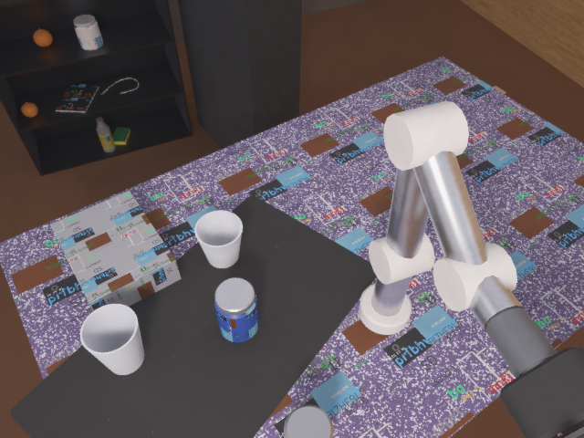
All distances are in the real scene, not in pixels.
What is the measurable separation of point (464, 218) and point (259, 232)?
1.656 feet

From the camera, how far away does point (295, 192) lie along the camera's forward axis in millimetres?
1087

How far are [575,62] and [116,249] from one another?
112.35 inches

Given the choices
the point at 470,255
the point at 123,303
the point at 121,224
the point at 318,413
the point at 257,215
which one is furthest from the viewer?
the point at 257,215

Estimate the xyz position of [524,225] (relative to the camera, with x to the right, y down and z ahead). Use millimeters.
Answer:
(493, 15, 1032)

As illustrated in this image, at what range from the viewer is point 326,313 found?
89.0cm

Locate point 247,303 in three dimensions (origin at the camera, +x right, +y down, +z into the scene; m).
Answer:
(-0.071, 0.135, 0.778)

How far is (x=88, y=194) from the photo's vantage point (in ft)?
7.171

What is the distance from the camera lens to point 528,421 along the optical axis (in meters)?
0.495

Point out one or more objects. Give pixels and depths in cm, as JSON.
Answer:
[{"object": "box", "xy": [116, 252], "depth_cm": 89.6}]

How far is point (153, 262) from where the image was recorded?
88.2 centimetres

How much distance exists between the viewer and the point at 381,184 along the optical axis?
1107 mm

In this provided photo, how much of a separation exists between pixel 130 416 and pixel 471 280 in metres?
0.557

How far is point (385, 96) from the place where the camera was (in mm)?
1327

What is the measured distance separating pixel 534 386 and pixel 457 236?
184 mm

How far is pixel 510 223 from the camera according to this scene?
3.401 ft

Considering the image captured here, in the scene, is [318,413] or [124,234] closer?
[318,413]

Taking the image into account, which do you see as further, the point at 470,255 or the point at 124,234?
the point at 124,234
